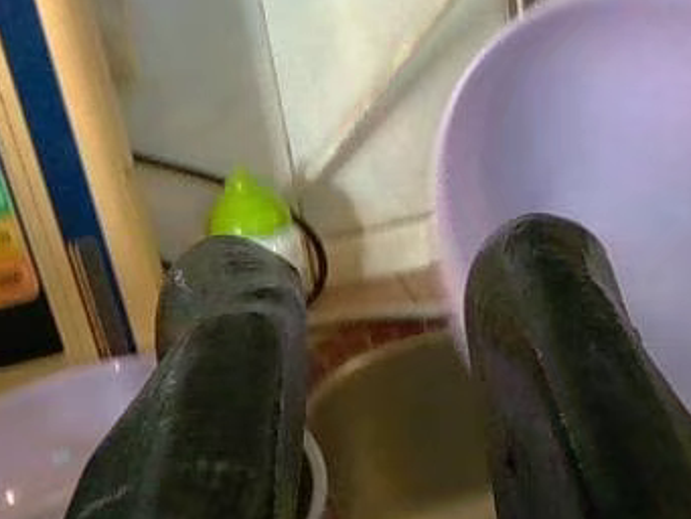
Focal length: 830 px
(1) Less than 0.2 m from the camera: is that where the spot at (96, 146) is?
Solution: nope
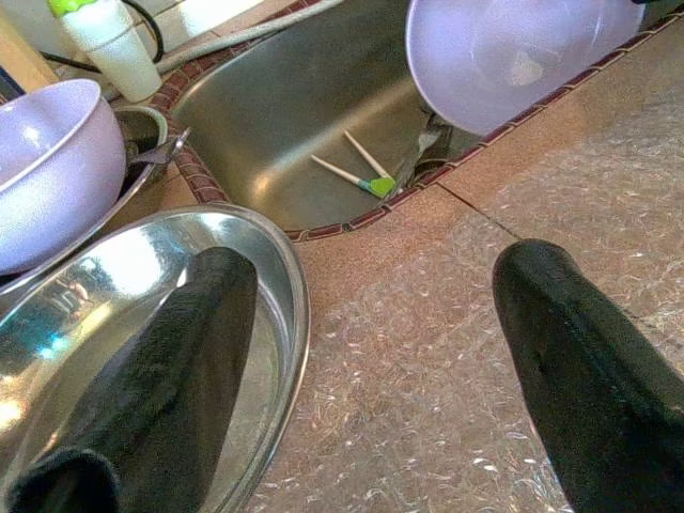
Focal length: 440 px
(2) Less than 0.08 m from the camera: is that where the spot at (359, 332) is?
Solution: nope
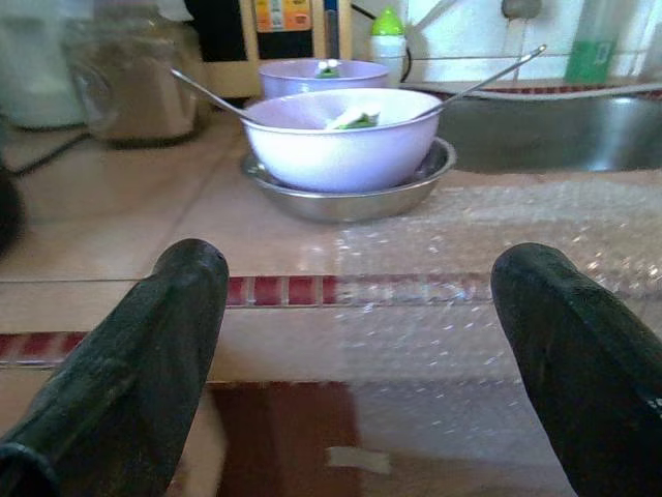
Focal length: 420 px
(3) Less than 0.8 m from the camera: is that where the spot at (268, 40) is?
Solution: yep
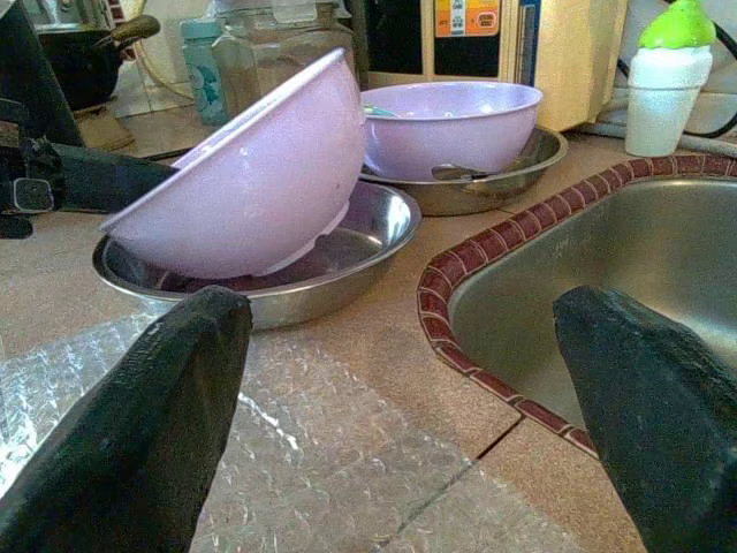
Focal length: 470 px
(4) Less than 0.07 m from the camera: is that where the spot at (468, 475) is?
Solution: nope
